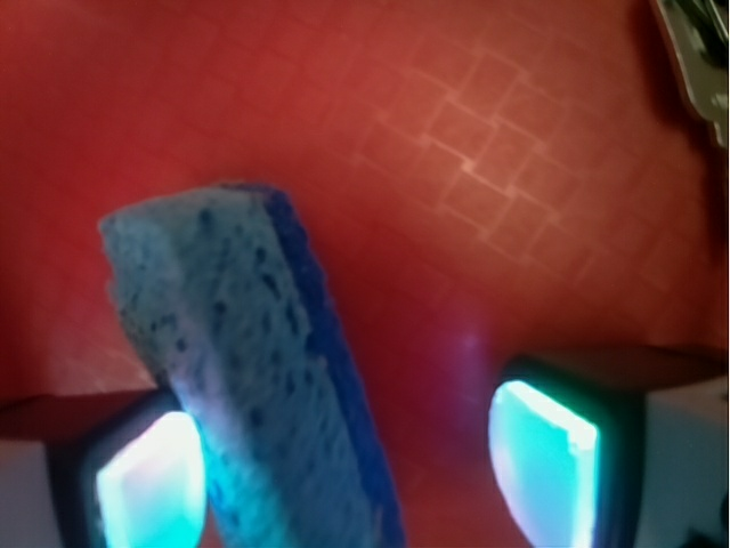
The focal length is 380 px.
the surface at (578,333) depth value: 0.069 meters
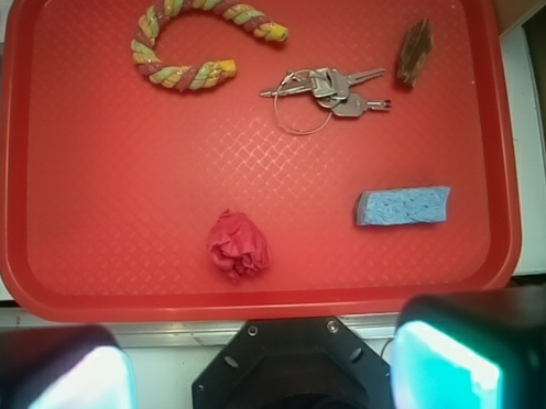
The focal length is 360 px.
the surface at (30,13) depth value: 0.296 meters
